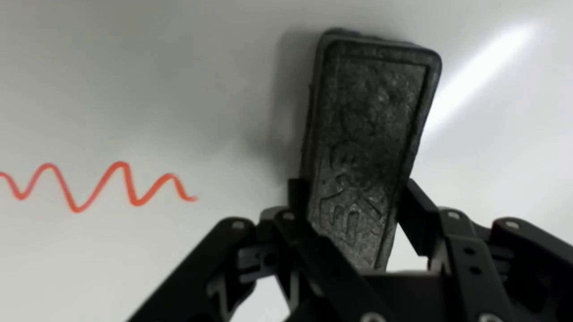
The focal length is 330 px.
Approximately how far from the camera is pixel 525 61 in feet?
0.546

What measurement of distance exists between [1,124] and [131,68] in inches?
2.95

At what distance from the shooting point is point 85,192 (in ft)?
0.607

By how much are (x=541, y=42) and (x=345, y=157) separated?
0.382 ft

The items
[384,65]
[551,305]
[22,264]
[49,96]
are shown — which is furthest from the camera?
[22,264]

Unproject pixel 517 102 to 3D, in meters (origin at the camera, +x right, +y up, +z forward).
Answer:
(0.122, 0.032, 0.175)

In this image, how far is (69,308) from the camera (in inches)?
8.62

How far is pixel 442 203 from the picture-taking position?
0.646 ft

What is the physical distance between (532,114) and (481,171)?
3.9cm

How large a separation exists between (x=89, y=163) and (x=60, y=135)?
20 mm

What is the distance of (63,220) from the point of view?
0.631 feet

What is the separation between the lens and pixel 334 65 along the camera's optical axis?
0.132 meters

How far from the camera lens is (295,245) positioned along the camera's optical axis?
9.9 cm

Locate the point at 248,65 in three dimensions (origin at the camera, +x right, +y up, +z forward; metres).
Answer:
(-0.020, 0.049, 0.163)

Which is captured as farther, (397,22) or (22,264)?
(22,264)

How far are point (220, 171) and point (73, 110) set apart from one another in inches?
3.15

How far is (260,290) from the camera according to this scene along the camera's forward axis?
0.719 ft

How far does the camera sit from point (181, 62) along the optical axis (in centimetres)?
16.1

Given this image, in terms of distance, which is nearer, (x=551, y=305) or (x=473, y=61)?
(x=551, y=305)

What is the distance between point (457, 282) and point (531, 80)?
0.464 ft

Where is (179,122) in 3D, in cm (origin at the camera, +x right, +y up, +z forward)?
(-5.7, 2.1, 17.2)

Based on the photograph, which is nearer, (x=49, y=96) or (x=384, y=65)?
(x=384, y=65)

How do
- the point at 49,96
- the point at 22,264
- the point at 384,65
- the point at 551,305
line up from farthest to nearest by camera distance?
the point at 22,264 > the point at 49,96 > the point at 384,65 > the point at 551,305
